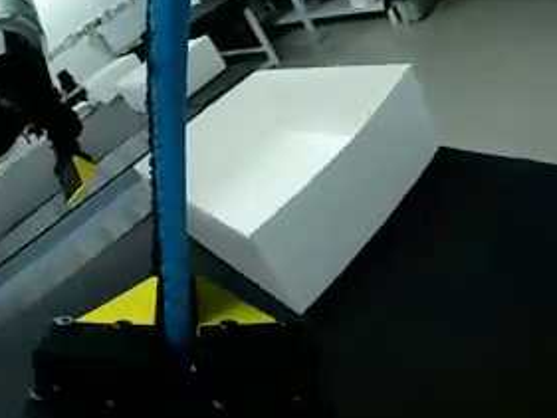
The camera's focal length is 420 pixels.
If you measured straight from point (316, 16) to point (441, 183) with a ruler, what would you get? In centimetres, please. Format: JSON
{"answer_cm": 367.5}
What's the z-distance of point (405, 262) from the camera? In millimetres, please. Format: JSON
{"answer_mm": 468}
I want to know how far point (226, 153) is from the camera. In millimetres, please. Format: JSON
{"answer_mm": 769}
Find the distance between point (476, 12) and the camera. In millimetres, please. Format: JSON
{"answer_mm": 2485}
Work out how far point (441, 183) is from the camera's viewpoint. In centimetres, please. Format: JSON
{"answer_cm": 52.8}
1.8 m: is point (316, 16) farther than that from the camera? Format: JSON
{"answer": true}
